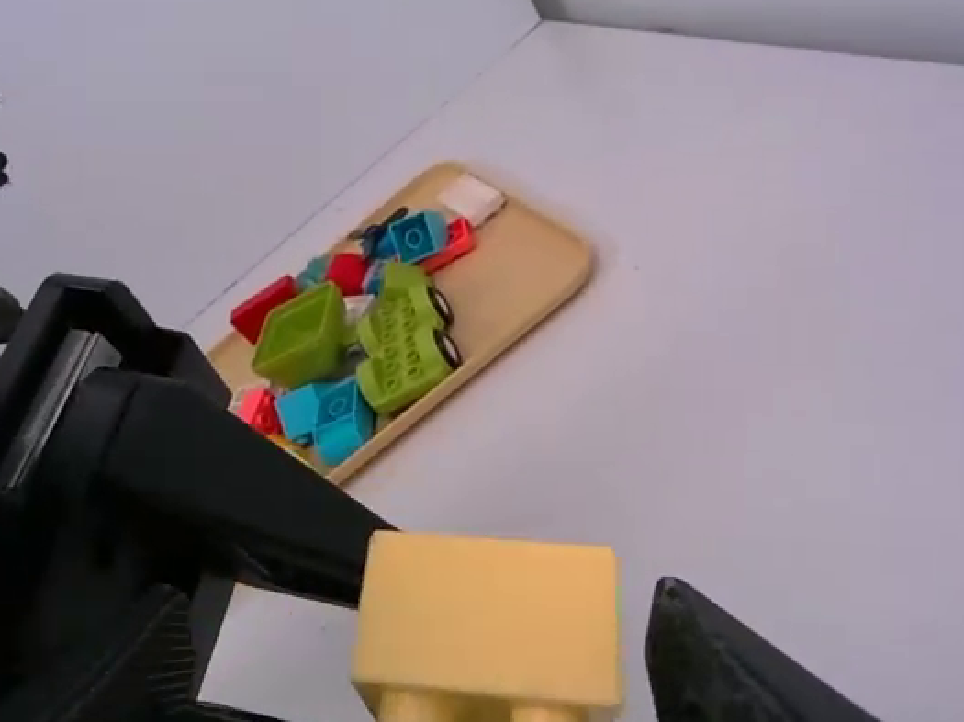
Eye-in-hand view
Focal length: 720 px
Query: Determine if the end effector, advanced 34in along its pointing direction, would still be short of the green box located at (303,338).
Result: no
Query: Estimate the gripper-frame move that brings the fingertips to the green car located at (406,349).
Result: left: 0.2in; down: 4.6in; forward: 13.2in
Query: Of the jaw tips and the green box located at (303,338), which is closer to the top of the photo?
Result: the green box located at (303,338)
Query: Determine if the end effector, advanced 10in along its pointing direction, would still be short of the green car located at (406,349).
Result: yes
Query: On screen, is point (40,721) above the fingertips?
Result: no
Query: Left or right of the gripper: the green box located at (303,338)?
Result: left
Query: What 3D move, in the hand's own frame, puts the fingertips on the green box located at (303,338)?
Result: left: 3.0in; down: 5.2in; forward: 15.2in
